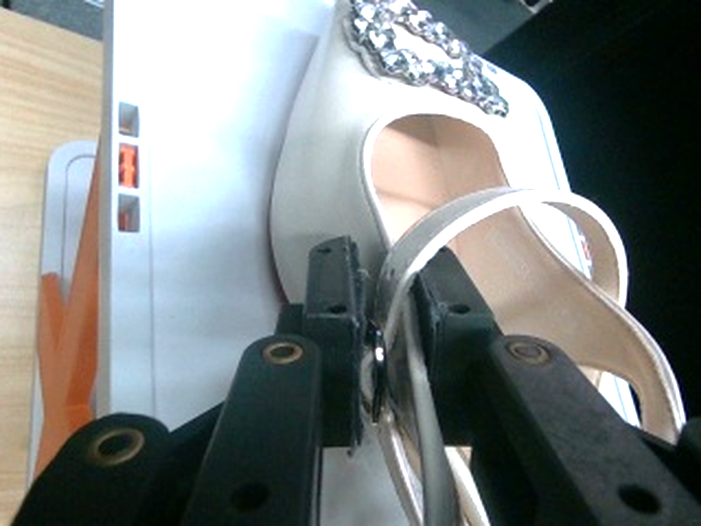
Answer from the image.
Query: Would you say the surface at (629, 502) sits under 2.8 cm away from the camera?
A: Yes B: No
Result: B
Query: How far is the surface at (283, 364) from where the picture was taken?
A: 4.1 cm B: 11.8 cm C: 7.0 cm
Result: C
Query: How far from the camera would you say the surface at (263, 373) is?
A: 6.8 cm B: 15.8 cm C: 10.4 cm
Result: A
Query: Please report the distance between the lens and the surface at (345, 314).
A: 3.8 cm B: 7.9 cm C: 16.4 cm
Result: B
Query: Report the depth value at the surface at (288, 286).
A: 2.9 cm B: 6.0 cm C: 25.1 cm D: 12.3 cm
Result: D
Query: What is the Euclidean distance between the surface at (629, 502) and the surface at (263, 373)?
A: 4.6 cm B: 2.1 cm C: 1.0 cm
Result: A
